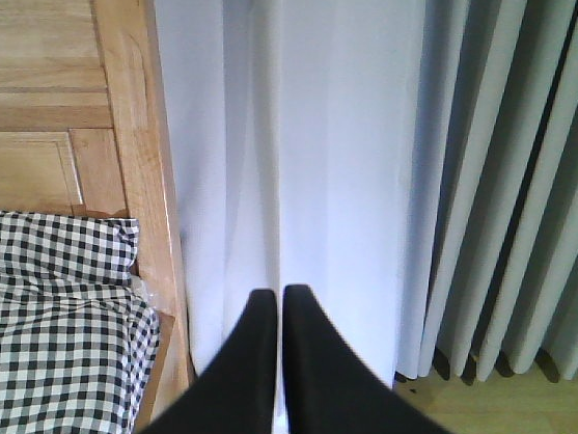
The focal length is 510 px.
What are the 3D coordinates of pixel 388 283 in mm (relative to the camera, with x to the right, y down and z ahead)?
(184, 124, 966)

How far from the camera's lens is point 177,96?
32.50 inches

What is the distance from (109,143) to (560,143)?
0.79 meters

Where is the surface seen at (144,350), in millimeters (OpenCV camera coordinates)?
(-210, 194, 759)

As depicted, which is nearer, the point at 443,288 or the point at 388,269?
the point at 388,269

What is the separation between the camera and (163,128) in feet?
2.46

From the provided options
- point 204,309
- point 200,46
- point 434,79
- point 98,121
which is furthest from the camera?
point 204,309

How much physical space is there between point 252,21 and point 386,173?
13.07 inches

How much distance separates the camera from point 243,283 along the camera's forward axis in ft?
3.14

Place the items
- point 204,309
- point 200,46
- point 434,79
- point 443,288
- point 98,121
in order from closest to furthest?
point 98,121
point 200,46
point 434,79
point 204,309
point 443,288

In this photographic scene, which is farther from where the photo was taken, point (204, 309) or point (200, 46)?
point (204, 309)

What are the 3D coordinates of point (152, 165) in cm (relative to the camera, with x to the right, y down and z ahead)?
(-20.1, -7.5, 75.0)

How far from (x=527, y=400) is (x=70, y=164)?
1164 millimetres

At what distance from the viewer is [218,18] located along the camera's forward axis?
792 millimetres

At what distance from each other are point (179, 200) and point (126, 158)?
165 mm

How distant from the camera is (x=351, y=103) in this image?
2.722ft

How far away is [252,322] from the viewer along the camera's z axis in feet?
0.33

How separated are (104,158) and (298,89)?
30.9 centimetres

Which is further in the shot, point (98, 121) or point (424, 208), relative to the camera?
point (424, 208)

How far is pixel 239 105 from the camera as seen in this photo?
850mm

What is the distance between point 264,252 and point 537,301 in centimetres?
66.6

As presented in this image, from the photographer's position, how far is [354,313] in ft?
3.25

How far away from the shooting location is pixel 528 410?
1263mm
